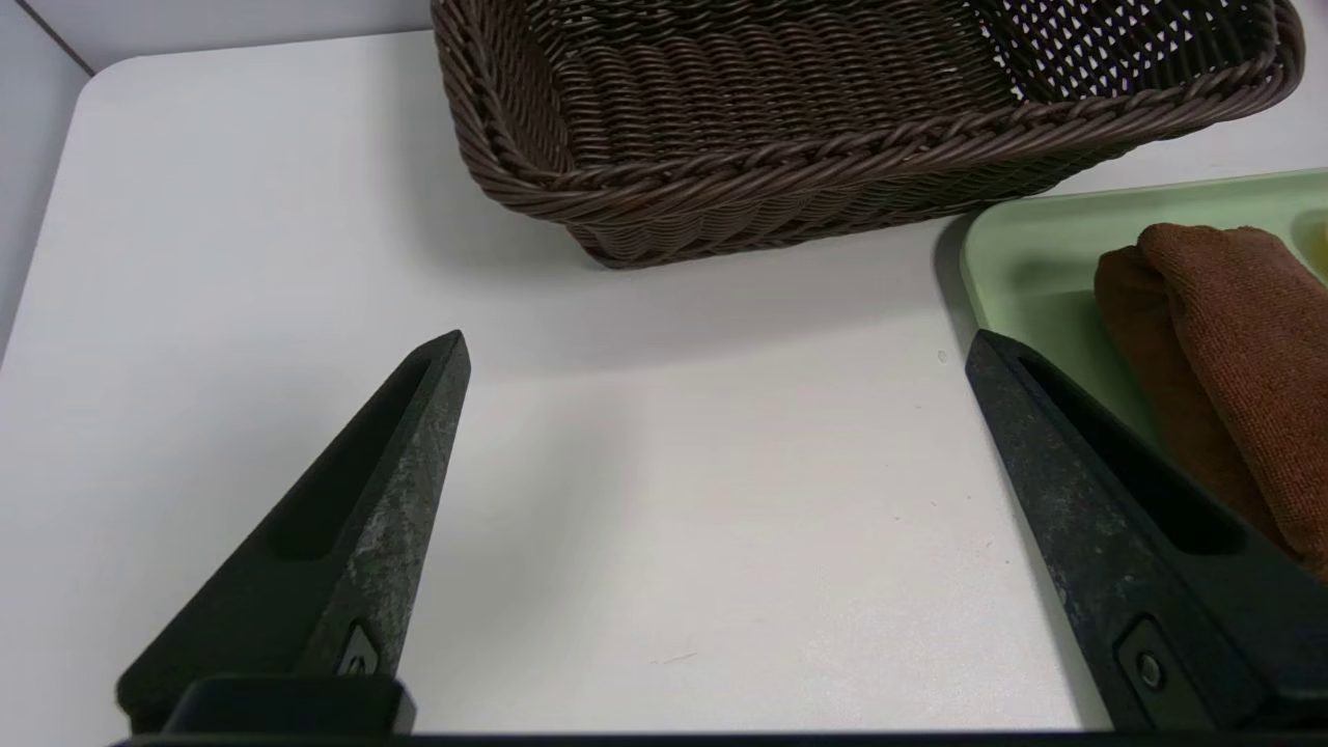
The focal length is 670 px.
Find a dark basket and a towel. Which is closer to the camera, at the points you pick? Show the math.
Dark basket: pixel (829, 114), depth ≈ 33.3 cm
Towel: pixel (1224, 343), depth ≈ 22.9 cm
Depths: 22.9 < 33.3
Answer: towel
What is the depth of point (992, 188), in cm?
28.6
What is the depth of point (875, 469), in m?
0.274
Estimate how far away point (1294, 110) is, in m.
0.348
